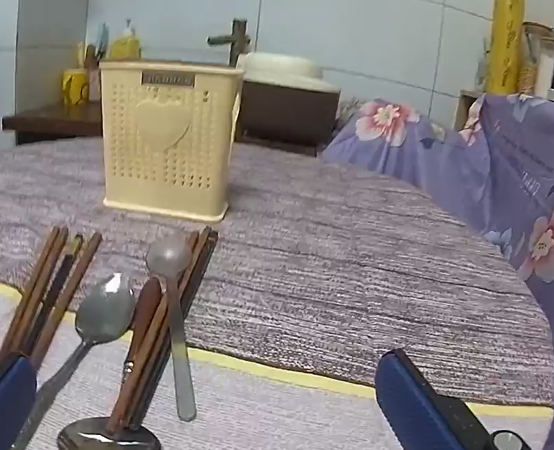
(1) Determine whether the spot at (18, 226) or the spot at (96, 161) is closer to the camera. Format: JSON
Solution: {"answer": "spot at (18, 226)"}
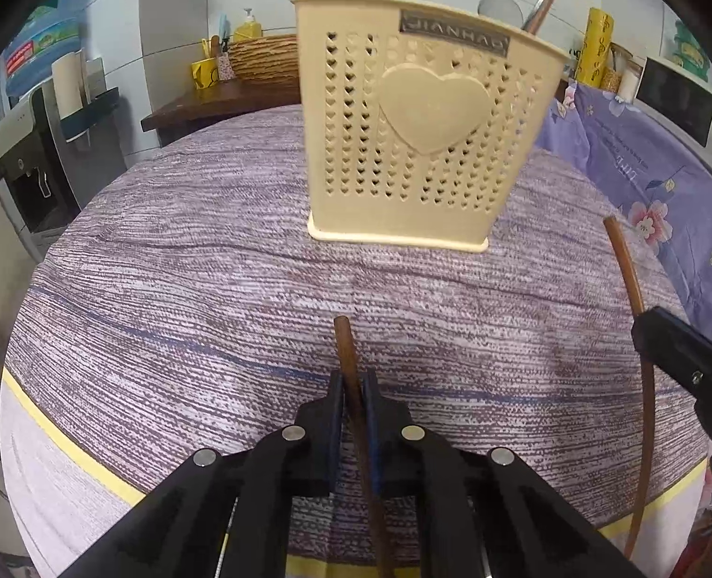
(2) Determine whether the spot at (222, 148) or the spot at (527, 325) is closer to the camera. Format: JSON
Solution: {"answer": "spot at (527, 325)"}
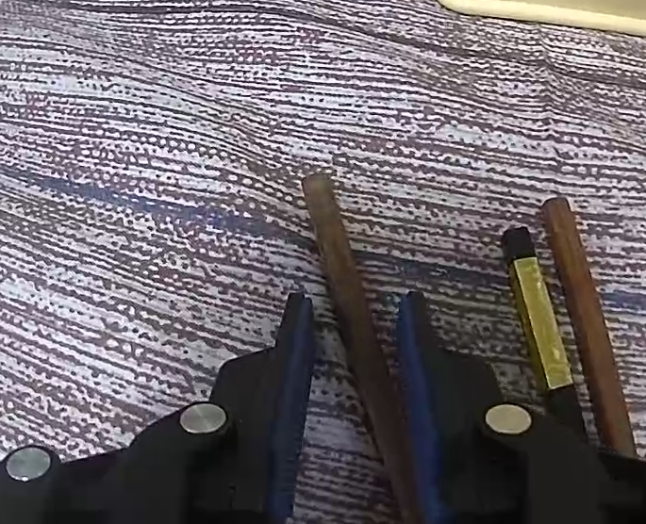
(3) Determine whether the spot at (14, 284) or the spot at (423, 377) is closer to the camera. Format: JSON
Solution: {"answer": "spot at (423, 377)"}
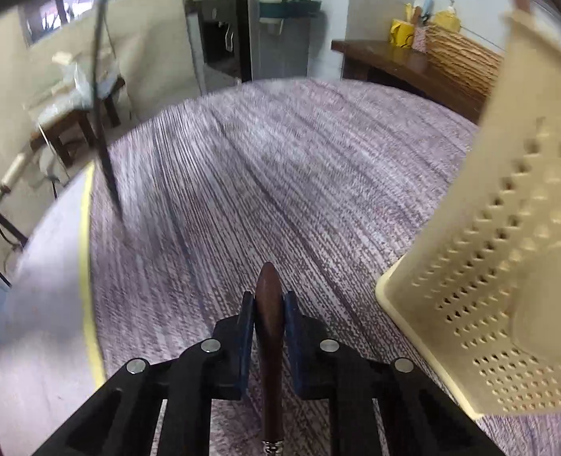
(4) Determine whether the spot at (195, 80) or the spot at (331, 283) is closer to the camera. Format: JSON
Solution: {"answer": "spot at (331, 283)"}
